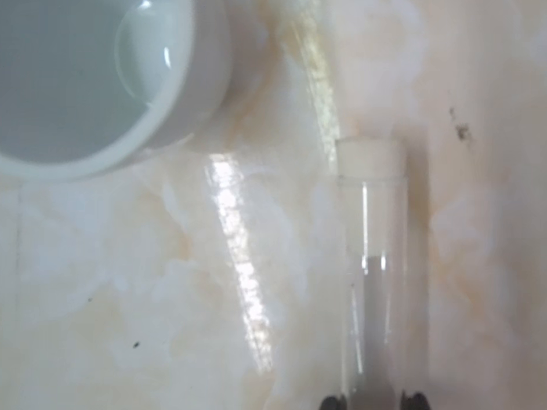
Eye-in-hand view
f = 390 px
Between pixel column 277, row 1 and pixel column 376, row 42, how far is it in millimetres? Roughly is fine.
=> 24
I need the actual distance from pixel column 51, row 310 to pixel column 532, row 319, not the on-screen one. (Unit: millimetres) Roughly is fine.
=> 122
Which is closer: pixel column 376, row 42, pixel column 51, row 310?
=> pixel column 376, row 42
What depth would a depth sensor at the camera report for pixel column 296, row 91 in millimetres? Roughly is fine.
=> 91
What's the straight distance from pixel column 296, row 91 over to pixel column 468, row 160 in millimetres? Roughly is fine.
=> 43
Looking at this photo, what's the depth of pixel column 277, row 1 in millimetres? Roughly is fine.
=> 89
